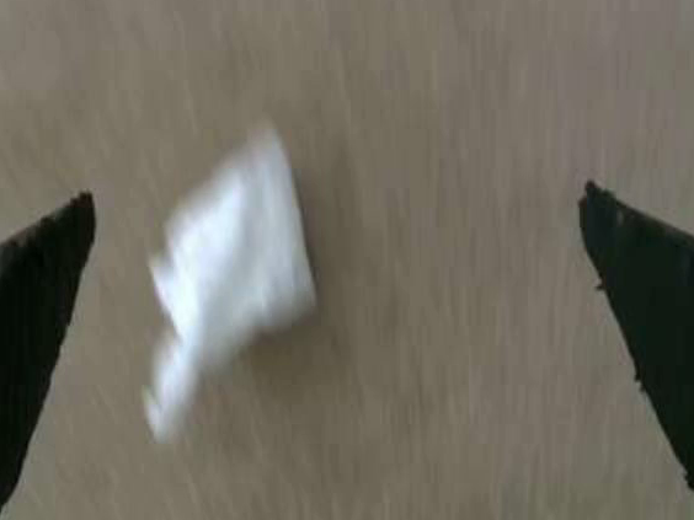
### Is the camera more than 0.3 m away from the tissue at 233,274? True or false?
false

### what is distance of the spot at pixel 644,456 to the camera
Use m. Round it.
Somewhere near 0.26 m.

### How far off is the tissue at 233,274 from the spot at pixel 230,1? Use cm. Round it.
The distance is about 12 cm.

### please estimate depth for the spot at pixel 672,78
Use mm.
290 mm.

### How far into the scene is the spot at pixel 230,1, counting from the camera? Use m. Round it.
Roughly 0.30 m from the viewpoint.

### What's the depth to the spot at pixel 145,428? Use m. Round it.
Looks like 0.26 m.

